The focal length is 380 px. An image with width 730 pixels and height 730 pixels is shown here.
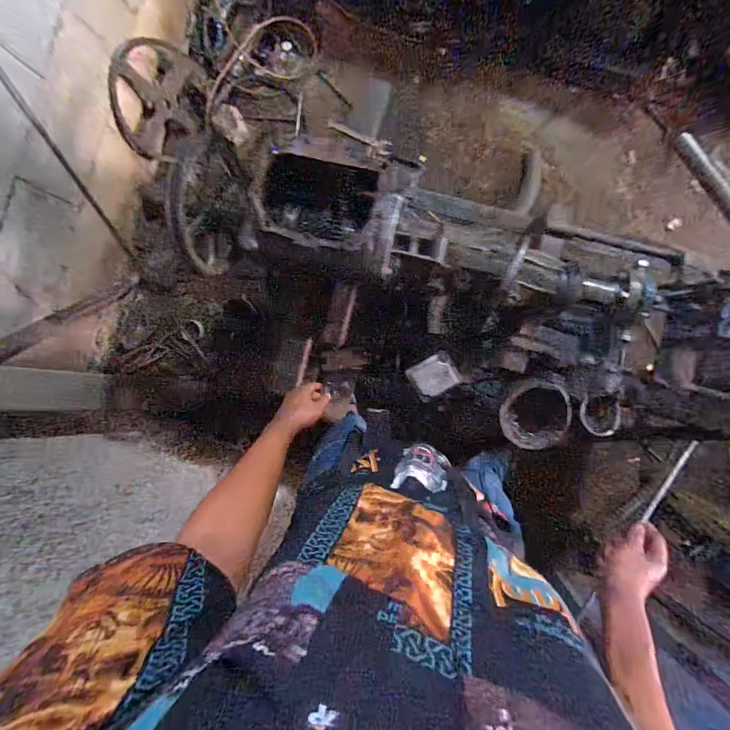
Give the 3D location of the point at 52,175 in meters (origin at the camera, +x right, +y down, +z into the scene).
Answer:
(-0.869, -0.526, 1.047)

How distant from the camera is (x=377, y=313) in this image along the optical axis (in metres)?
0.74

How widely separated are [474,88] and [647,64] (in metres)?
0.53

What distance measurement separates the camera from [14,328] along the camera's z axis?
1062mm

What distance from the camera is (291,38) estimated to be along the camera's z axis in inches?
52.06

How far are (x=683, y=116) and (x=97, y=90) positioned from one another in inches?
70.30

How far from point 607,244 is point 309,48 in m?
1.28

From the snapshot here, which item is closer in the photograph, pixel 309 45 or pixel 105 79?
pixel 105 79

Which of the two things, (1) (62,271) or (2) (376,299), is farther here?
(1) (62,271)

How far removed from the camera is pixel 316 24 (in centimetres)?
130.7

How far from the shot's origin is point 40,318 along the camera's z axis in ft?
3.69

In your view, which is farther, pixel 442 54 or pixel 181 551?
pixel 442 54

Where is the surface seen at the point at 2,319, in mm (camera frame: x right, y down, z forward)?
(-984, -124, 1025)

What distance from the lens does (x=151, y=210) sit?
1.35 metres

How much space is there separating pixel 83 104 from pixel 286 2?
759mm

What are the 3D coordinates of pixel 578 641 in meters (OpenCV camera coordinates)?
(0.150, 0.195, 0.266)

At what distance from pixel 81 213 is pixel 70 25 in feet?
1.51

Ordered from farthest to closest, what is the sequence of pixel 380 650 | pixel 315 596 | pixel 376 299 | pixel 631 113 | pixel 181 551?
1. pixel 631 113
2. pixel 376 299
3. pixel 181 551
4. pixel 315 596
5. pixel 380 650

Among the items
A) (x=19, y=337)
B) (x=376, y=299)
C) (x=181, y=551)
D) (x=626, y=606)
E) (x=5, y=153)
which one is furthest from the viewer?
(x=19, y=337)

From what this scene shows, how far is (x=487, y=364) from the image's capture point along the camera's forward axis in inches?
27.60

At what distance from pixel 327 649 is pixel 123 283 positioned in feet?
4.83

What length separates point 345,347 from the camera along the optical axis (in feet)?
2.46

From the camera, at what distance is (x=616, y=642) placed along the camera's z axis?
44.4 cm
